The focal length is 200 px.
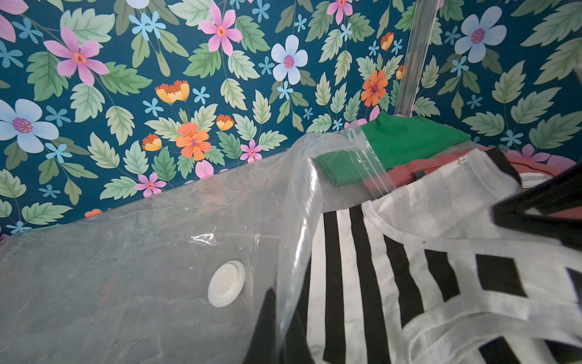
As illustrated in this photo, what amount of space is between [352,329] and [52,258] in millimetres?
476

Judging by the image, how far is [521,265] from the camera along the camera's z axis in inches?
5.62

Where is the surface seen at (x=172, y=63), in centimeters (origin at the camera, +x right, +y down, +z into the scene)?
(-19.9, -20.6, 37.0)

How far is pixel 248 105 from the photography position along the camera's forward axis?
450 millimetres

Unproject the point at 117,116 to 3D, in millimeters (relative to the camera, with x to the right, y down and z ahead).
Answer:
(-308, -117, 379)

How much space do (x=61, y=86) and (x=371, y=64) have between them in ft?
2.034

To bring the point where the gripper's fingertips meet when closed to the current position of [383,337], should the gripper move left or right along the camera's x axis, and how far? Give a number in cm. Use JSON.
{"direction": "right", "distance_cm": 8.4}

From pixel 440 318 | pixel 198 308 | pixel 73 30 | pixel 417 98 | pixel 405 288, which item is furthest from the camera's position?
pixel 417 98

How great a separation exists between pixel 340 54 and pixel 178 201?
46.6 centimetres

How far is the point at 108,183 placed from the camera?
42.5cm

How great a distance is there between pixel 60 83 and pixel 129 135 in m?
0.113

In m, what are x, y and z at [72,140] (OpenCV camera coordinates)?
(-0.384, -0.074, 0.372)

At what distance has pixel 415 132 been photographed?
1.432 feet

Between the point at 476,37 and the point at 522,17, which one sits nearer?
the point at 522,17

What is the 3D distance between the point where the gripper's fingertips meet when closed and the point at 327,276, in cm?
13.9

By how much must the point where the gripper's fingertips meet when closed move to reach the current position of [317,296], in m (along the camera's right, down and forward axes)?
(0.036, 0.057, 0.110)

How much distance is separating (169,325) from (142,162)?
1.052 ft

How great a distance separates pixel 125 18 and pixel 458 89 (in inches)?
26.51

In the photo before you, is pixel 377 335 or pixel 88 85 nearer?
pixel 377 335

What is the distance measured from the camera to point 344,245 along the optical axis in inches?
9.36

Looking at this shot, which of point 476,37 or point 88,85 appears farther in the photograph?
point 476,37

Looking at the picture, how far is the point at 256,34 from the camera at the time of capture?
0.391 meters

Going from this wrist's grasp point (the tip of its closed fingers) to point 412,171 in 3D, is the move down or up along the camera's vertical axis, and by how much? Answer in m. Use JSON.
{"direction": "up", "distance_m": 0.070}

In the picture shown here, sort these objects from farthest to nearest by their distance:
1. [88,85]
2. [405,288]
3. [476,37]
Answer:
[476,37], [88,85], [405,288]

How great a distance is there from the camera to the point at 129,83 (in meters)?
0.363

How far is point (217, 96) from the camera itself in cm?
42.1

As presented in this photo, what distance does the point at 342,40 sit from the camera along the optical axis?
17.66 inches
